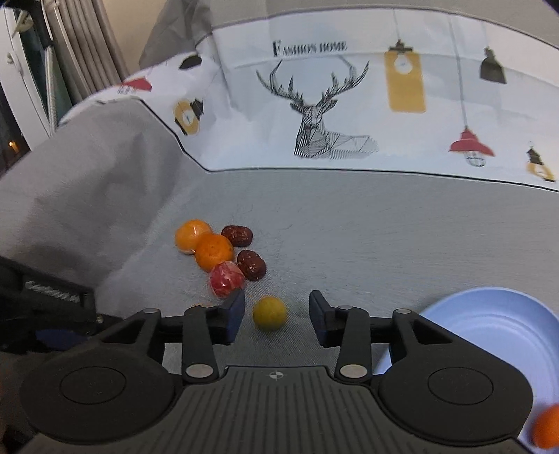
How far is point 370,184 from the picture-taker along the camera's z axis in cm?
30.4

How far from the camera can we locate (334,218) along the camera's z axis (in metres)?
0.28

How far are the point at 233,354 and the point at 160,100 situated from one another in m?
0.35

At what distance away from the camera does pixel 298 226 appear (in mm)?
279

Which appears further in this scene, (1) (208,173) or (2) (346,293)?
(1) (208,173)

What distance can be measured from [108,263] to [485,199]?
1.540 feet

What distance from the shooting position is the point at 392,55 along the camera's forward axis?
0.32 metres

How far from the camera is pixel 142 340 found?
0.217ft

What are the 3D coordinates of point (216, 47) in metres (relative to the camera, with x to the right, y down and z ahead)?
(-0.118, -0.357, 0.397)

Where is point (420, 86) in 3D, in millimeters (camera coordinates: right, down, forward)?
(229, -236, 323)

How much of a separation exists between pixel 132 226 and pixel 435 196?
14.73 inches

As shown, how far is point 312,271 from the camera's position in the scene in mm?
236

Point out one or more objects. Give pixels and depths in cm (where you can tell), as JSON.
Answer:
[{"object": "orange", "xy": [547, 431]}, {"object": "small yellow-green fruit", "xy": [270, 313], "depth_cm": 19.5}, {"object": "pale blue bowl", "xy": [496, 324]}, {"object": "red wrapped fruit", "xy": [226, 279], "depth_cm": 21.8}]

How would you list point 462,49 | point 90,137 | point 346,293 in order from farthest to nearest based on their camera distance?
point 462,49 → point 90,137 → point 346,293

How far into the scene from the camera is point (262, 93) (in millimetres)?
423

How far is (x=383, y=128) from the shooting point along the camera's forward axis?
35.4 cm

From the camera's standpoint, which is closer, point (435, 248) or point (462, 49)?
point (435, 248)

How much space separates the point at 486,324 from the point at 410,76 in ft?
1.22
